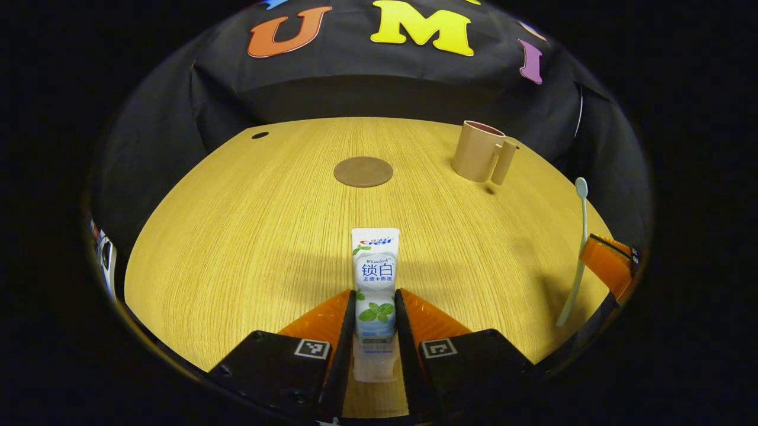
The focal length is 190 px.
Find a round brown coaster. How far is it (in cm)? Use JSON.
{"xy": [363, 171], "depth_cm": 28.6}
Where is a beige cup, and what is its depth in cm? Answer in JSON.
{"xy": [478, 151], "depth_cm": 23.6}
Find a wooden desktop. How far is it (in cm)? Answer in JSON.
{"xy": [249, 236], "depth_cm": 18.0}
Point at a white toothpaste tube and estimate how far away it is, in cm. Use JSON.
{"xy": [375, 283], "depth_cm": 12.9}
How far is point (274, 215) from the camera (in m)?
0.21
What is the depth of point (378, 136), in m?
0.41
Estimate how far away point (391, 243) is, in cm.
13.7
